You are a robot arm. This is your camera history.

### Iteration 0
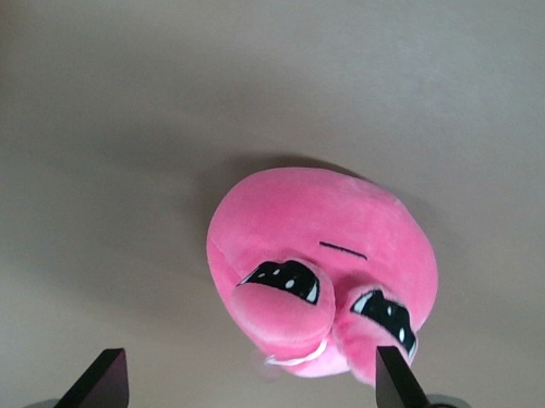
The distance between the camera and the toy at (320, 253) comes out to 273 mm.
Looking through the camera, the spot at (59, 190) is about 421 mm away.
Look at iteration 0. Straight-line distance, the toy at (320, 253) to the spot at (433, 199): 163 mm.

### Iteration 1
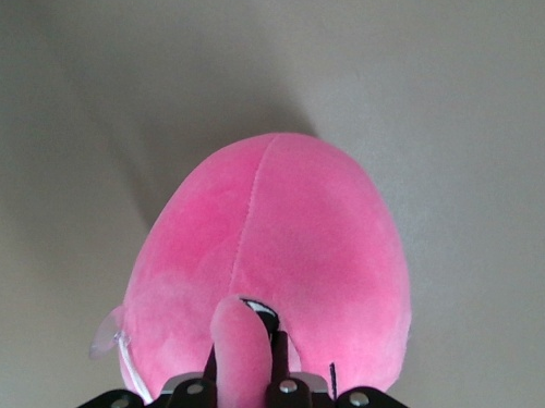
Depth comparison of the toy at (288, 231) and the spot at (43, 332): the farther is the spot at (43, 332).

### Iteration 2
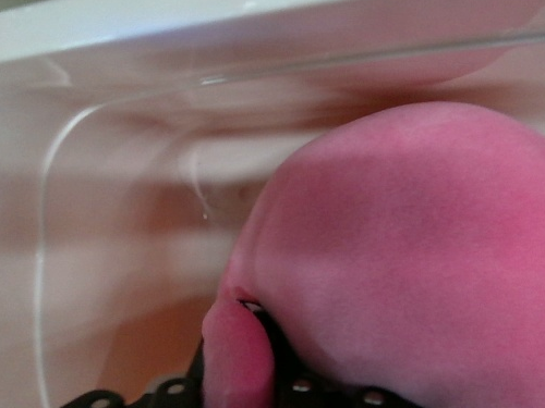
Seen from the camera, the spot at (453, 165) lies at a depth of 126 mm.
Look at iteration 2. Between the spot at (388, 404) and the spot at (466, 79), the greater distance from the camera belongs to the spot at (466, 79).
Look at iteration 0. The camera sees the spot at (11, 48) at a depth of 381 mm.

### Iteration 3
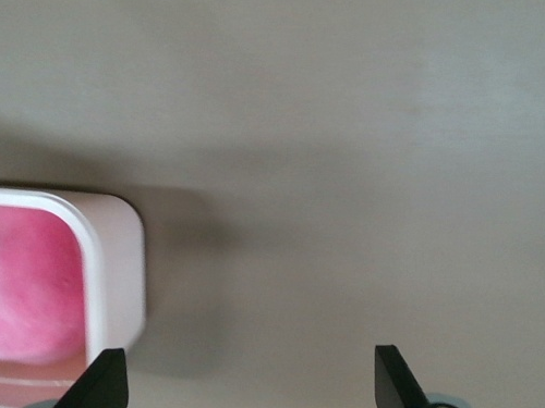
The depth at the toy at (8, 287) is 434 mm.
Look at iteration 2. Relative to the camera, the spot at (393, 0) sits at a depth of 73 mm.
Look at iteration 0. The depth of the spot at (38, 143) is 407 mm.

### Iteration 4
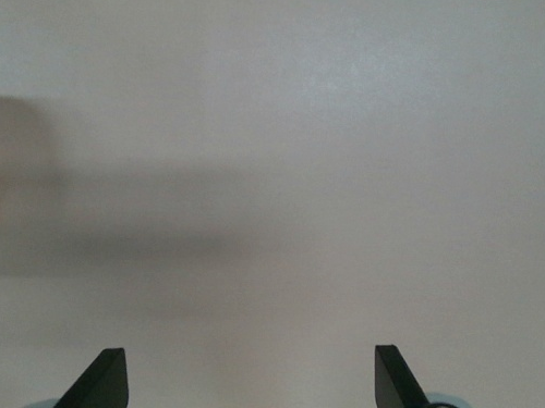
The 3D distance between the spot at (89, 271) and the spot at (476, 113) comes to 592 mm.
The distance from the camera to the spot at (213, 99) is 566 mm.
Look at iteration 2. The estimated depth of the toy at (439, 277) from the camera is 120 mm.
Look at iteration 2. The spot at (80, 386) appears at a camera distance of 188 mm.
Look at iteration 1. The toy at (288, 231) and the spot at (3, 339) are 373 mm apart.
